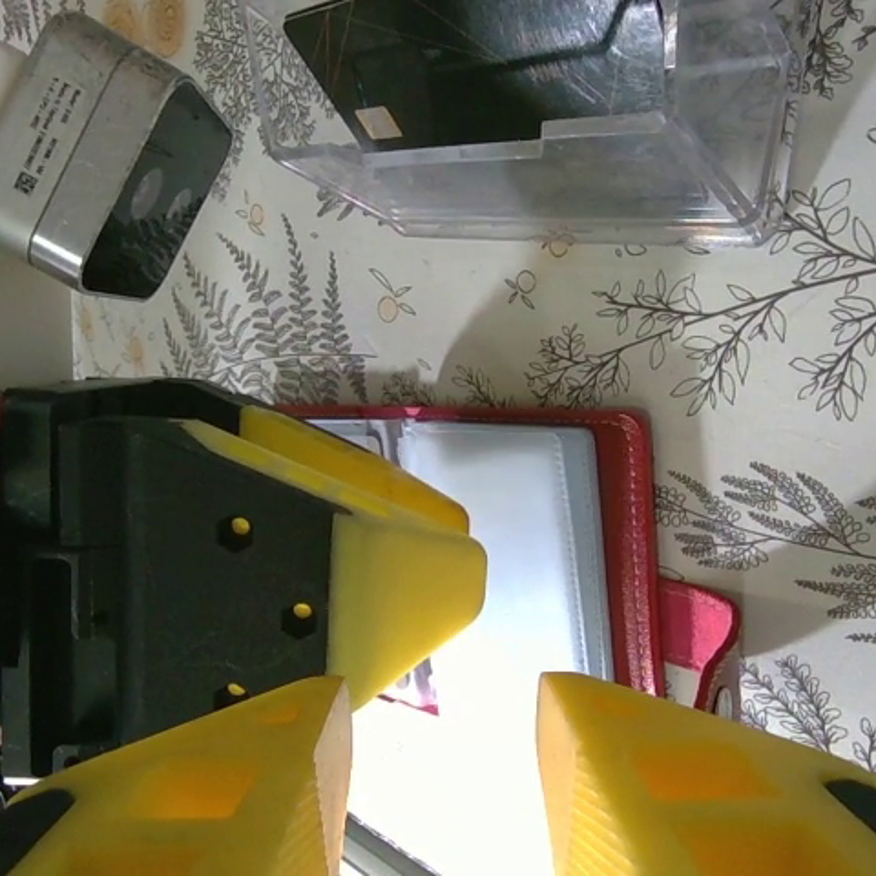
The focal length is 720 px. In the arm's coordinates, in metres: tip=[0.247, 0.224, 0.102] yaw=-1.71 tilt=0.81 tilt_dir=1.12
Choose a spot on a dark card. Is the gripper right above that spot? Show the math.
Dark card: at (451, 66)
Going straight down, the gripper lands at: (732, 532)
Error right in the picture ≈ -0.046 m
Error up in the picture ≈ 0.097 m
Picture right, in the arm's axes = (cos(yaw), sin(yaw)) = (cos(-1.71), sin(-1.71)) = (-0.139, -0.990)
Picture up, in the arm's axes = (-sin(yaw), cos(yaw)) = (0.990, -0.139)
Move = error right × picture right + error up × picture up = -0.046 × (-0.139, -0.990) + 0.097 × (0.990, -0.139) = (0.102, 0.032) m
Target = tip + move = (0.247, 0.224) + (0.102, 0.032) = (0.349, 0.256) m
Distance to move = √(0.102² + 0.032²) = 0.107 m
Lined up (within 0.02 m)? 0.107 ≥ 0.02, so no
